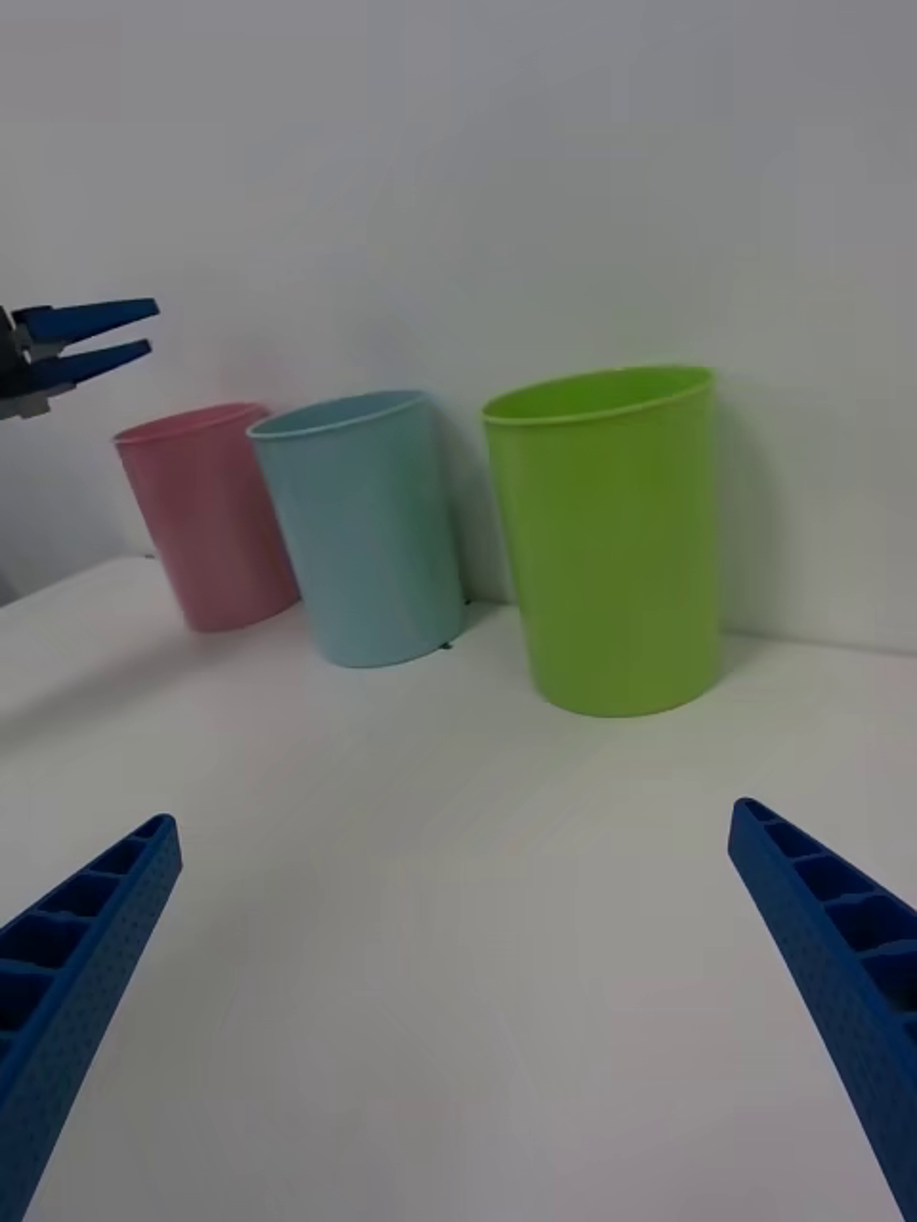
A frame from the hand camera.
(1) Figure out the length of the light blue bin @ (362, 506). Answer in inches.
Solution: About 9.8 in.
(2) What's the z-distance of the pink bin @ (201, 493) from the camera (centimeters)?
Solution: Approximately 73.3 cm.
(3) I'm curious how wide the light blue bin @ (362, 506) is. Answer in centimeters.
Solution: 14.2 cm, roughly.
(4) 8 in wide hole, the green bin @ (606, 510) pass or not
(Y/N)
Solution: Y.
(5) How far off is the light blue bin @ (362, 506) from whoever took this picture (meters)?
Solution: The camera is 0.597 m from the light blue bin @ (362, 506).
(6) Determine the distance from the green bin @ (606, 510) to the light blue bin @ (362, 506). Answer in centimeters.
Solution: Best guess: 21.9 cm.
